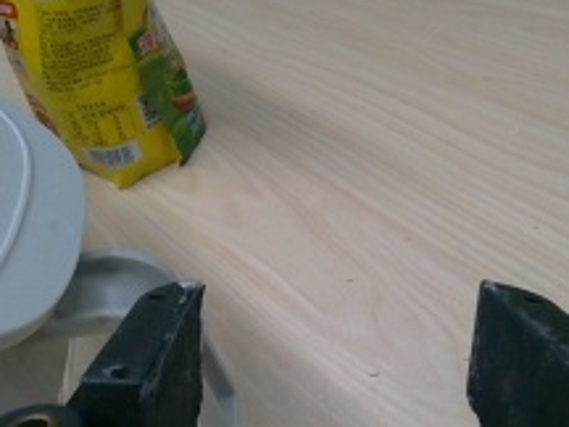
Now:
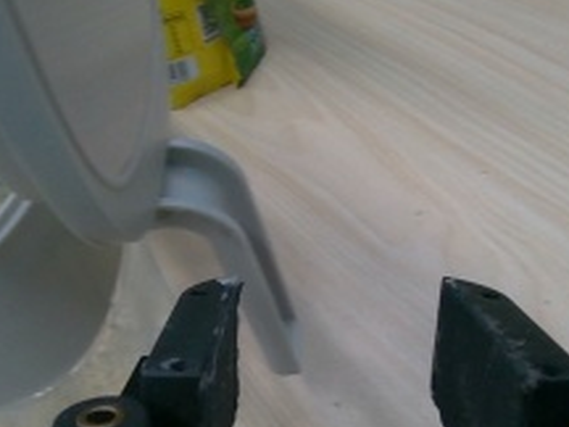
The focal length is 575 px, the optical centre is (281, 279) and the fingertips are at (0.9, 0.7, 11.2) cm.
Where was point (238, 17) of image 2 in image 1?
[177, 103]
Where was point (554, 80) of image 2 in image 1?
[466, 149]
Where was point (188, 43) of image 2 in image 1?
[130, 130]
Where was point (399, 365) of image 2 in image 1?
out of view
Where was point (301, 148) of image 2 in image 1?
[240, 223]
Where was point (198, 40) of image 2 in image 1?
[140, 127]
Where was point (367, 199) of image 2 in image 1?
[302, 269]
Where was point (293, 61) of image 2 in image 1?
[231, 139]
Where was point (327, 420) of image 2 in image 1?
out of view
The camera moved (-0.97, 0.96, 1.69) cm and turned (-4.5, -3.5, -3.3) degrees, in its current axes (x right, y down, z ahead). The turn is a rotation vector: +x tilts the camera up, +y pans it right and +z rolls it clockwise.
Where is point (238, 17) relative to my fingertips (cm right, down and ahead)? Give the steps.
Match in image 1: (177, 103)
Lens distortion: small
Without the rotation = (177, 103) rotated by (4.5, 3.5, 3.3) degrees = (222, 49)
Shift in y = 49 - 17 = 32 px
Pixels from centre = 49 - 279 = -230 px
Depth = (focal length · move down - pixels from centre · move ahead) / shift = (575 · 0.96 - (-230) · 1.69) / 32 = (552 - (-388.7)) / 32 = 940.7 / 32 = 29.4 cm
Right of the camera = (x - centre x) · depth / focal length = (238 - 281) · 29.4 / 575 = -2.2 cm
Down from the camera = (y - centre y) · depth / focal length = (17 - 279) · 29.4 / 575 = -13.4 cm
From the fingertips = (right, down, depth) - fingertips = (-2.2, -13.4, 29.4) - (0.9, 0.7, 11.2) = (-3.1, -14.1, 18.2) cm
Between the fingers? no
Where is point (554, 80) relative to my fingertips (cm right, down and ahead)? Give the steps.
Match in image 1: (466, 149)
Lens distortion: small
Without the rotation = (466, 149) rotated by (4.5, 3.5, 3.3) degrees = (519, 110)
Shift in x = 519 - 554 = -35 px
Pixels from centre = 519 - 281 = 238 px
Depth = (focal length · move right - pixels from centre · move ahead) / shift = (575 · (-0.97) - 238 · 1.69) / (-35) = (-557.75 - 402.22) / (-35) = -959.97 / (-35) = 27.4 cm
Right of the camera = (x - centre x) · depth / focal length = (554 - 281) · 27.4 / 575 = 13.0 cm
Down from the camera = (y - centre y) · depth / focal length = (80 - 279) · 27.4 / 575 = -9.5 cm
From the fingertips = (right, down, depth) - fingertips = (13.0, -9.5, 27.4) - (0.9, 0.7, 11.2) = (12.1, -10.2, 16.2) cm
Between the fingers? no
